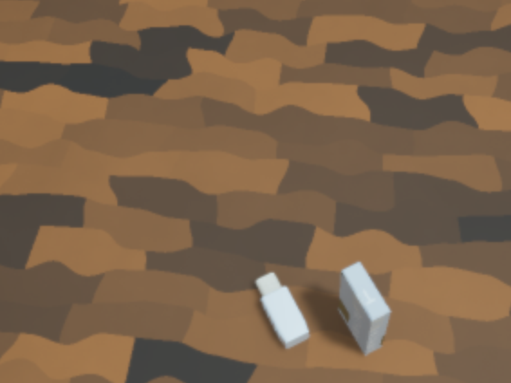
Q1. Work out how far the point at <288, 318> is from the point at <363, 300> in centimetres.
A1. 5.4 centimetres

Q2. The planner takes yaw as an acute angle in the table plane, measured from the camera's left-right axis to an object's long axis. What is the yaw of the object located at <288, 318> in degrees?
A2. 65°

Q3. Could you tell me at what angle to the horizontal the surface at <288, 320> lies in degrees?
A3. 1°

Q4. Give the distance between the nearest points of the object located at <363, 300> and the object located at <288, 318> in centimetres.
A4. 1.9 centimetres

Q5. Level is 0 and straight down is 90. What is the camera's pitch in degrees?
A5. 60°

